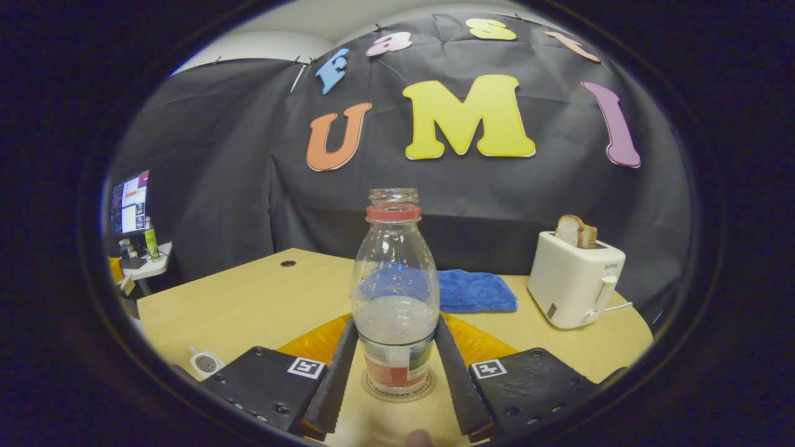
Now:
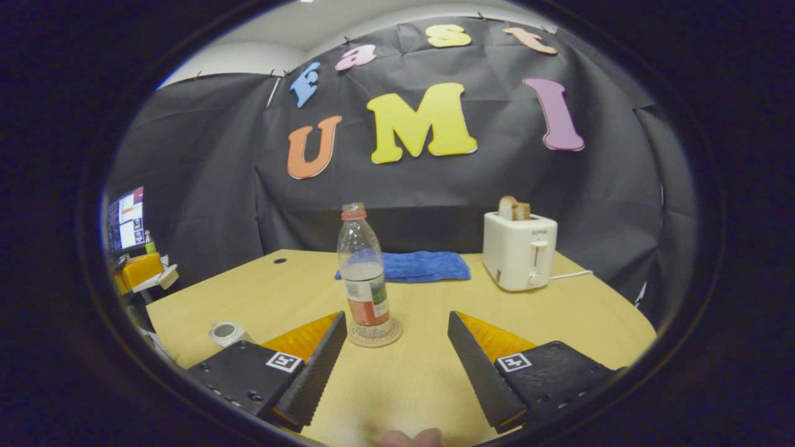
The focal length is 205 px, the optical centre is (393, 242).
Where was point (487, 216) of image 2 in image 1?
[543, 236]
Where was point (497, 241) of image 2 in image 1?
[558, 271]
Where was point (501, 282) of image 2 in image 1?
[553, 319]
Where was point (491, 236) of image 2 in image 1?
[549, 262]
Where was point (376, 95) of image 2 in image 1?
[414, 81]
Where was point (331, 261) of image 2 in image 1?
[346, 270]
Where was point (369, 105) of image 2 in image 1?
[405, 92]
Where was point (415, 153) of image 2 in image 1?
[460, 150]
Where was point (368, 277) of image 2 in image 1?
[410, 341]
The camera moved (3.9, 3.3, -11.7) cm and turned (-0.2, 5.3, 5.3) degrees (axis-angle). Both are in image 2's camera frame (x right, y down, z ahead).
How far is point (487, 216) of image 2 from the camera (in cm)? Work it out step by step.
Same point in image 1: (543, 236)
Lens distortion: too large to triangulate
Estimated depth ≈ 51.3 cm
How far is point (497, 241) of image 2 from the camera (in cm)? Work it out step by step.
Same point in image 1: (558, 271)
Lens distortion: too large to triangulate
Estimated depth ≈ 42.9 cm
